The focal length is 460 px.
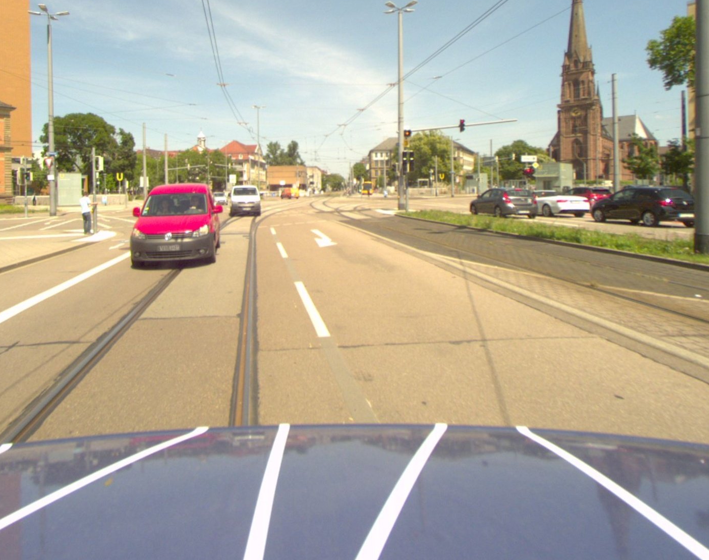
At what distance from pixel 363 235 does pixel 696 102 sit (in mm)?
9161

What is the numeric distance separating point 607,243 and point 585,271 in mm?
3527

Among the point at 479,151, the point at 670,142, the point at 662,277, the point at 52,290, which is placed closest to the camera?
the point at 52,290

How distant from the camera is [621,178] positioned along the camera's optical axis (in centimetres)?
3907

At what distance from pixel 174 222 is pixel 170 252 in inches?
35.0

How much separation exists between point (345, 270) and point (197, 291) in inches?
122

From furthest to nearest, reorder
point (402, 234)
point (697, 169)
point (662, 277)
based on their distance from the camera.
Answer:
point (402, 234), point (697, 169), point (662, 277)

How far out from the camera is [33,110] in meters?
66.0

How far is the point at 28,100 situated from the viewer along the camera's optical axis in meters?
64.9

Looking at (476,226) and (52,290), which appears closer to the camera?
(52,290)

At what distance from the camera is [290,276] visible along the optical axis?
9.03 meters

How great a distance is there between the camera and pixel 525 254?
11.8 m

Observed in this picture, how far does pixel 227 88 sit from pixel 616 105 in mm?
34060

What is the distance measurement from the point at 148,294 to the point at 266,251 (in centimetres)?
545

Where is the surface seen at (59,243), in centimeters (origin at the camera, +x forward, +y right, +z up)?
(1457, -1013, 115)

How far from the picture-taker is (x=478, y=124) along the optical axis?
31767 millimetres

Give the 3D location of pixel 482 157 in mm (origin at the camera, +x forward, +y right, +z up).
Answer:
(73808, 19407, 19311)

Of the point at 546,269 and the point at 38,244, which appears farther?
the point at 38,244

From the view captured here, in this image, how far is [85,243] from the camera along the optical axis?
1505 centimetres

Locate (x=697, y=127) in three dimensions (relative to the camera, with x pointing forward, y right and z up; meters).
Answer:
(9.31, 6.27, 2.91)

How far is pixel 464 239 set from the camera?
1476cm

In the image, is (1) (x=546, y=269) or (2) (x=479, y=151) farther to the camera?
(2) (x=479, y=151)

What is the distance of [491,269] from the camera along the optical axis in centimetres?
968
